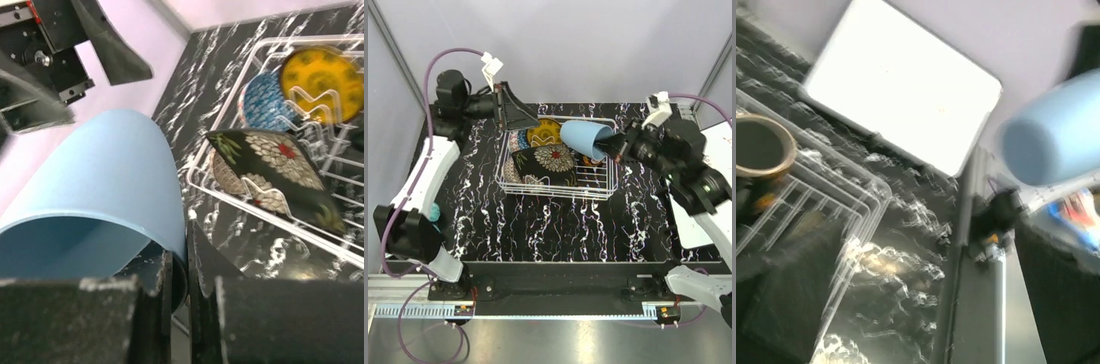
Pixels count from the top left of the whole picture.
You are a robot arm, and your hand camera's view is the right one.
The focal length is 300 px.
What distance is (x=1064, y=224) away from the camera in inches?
38.16

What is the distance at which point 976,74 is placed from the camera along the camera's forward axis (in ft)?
2.495

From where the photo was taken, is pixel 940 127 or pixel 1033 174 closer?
pixel 1033 174

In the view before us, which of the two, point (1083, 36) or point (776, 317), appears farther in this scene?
point (1083, 36)

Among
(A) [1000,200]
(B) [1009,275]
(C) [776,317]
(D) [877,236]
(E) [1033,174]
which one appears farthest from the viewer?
(B) [1009,275]

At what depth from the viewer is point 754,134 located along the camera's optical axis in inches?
16.49

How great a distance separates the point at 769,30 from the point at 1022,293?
0.904 m

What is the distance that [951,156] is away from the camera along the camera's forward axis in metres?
0.750

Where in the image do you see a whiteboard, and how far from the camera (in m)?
(901, 99), 0.716 m

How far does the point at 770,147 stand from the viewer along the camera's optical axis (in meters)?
0.421

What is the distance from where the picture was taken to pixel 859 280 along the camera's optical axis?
0.524 meters

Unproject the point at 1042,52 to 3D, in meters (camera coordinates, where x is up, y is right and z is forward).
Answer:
(0.323, 0.309, 0.721)

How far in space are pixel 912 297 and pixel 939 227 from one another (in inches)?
7.19

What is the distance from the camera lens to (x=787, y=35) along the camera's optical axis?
30.34 inches

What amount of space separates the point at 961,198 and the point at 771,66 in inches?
21.66

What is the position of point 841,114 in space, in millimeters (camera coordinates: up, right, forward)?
(153, -173, 684)

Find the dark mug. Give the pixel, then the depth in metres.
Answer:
[749, 145], 0.407 metres

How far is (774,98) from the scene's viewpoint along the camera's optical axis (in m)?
0.637

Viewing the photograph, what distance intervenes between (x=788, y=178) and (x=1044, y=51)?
2.157 ft
